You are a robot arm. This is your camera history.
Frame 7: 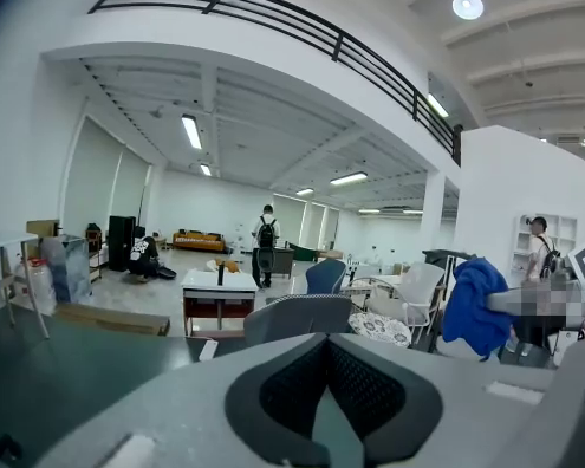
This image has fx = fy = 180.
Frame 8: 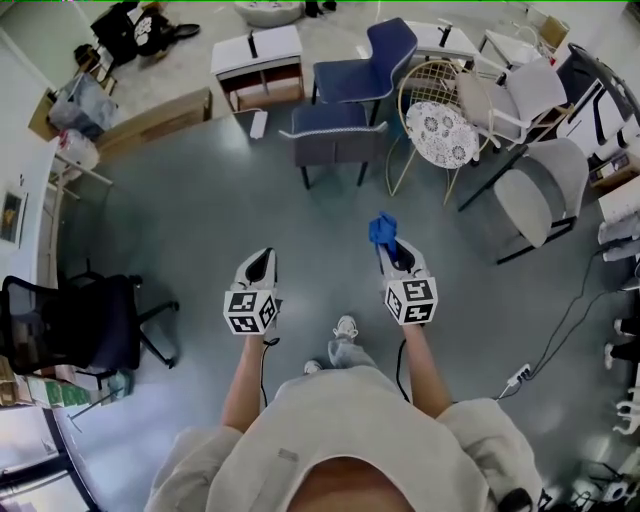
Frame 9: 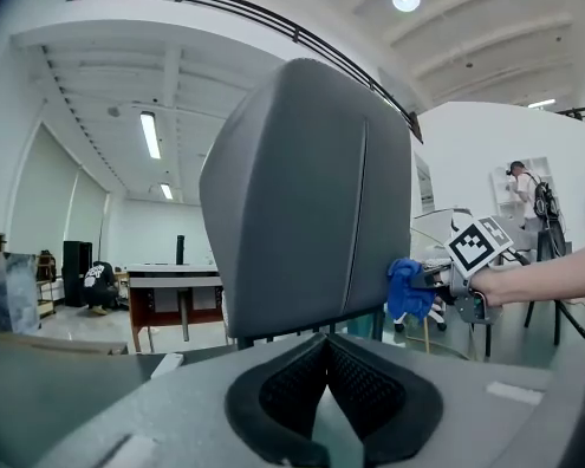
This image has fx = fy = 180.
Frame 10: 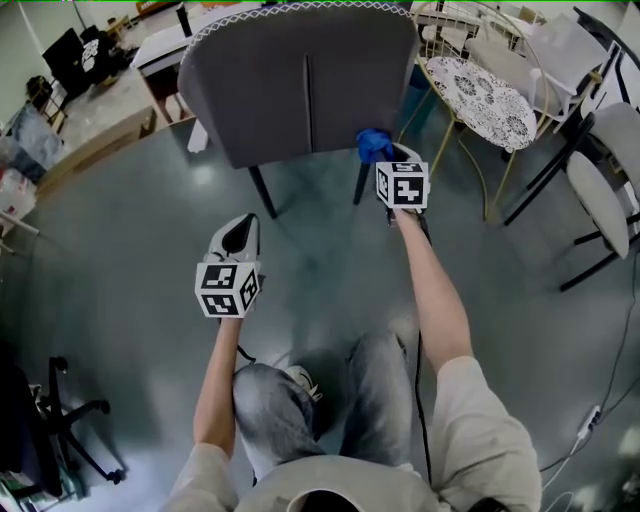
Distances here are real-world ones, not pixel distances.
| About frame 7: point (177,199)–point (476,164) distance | 7.63 metres |
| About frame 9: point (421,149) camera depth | 2.81 metres |
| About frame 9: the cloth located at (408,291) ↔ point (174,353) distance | 1.07 metres |
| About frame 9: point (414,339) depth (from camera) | 0.81 metres |
